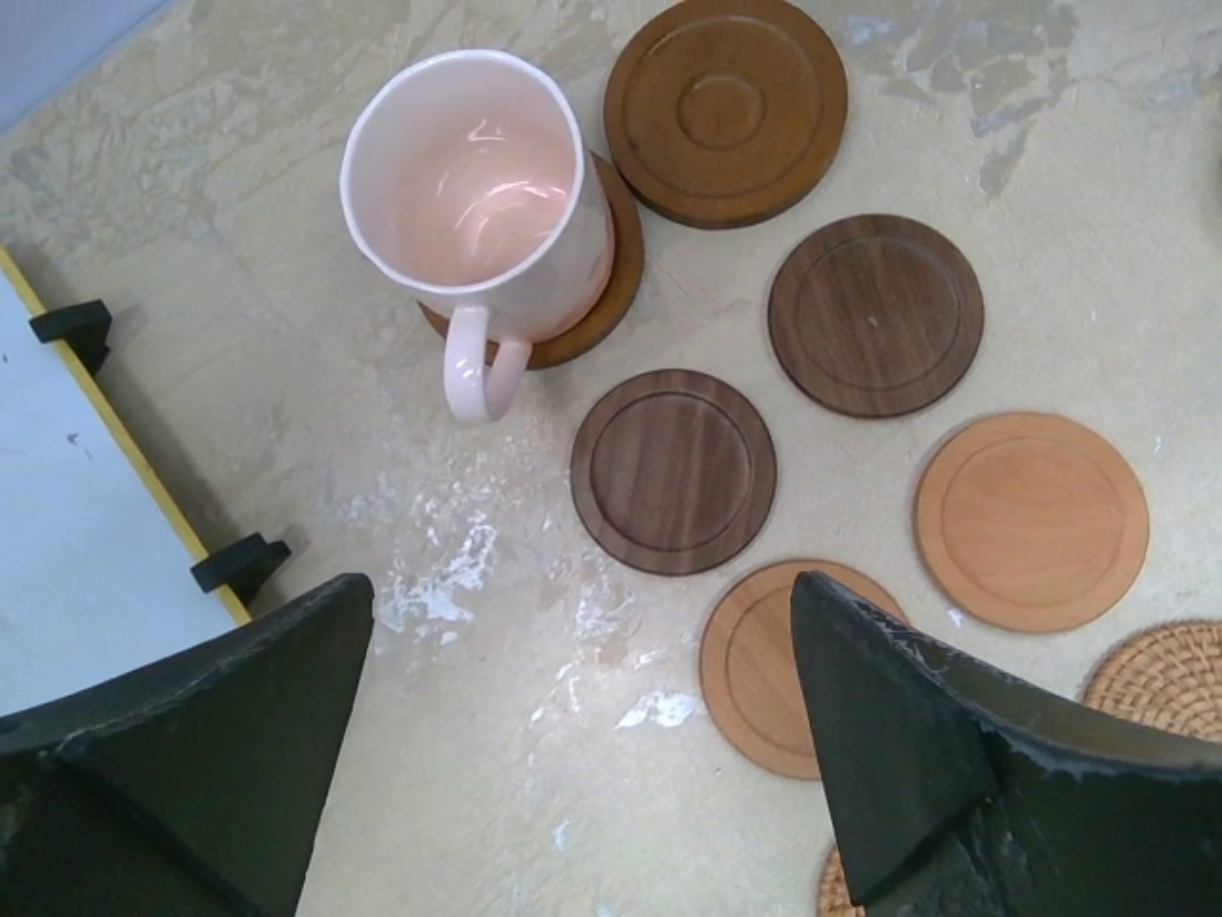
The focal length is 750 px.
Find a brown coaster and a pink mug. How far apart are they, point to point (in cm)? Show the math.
Brown coaster: pixel (728, 94), depth ≈ 33.5 cm
Pink mug: pixel (472, 199), depth ≈ 32.8 cm
Offset in the image plane ≈ 12.5 cm
Depth offset = 33.5 - 32.8 = 0.7 cm
Straight-line distance = √(offset in the image plane² + depth offset²) = √(12.5² + 0.7²) = 12.5 cm
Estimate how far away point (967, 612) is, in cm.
30.5
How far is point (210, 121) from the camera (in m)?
0.382
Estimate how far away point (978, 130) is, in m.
0.325
